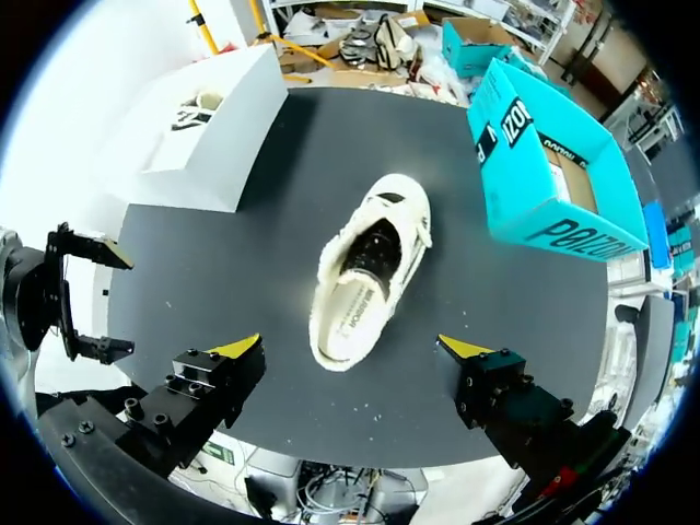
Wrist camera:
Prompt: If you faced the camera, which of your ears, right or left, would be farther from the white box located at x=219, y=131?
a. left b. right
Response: a

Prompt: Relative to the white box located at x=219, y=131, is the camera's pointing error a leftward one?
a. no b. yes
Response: a

